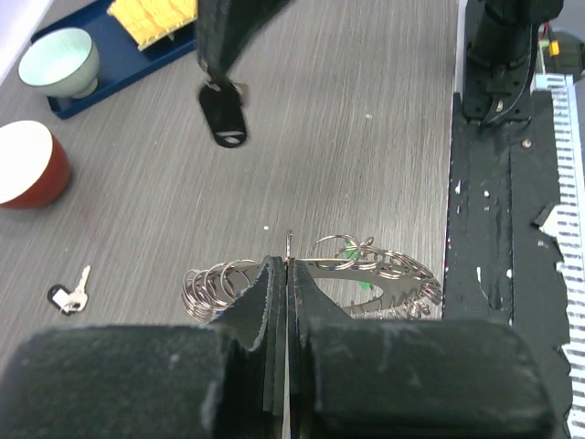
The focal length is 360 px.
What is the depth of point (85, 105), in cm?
52.1
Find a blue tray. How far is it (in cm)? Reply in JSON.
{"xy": [124, 64], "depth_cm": 54.7}
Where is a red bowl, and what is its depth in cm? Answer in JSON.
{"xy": [35, 169], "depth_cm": 44.6}
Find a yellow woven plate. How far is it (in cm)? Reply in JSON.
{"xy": [151, 20], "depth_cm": 54.9}
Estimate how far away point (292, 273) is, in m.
0.12
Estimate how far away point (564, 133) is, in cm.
38.1
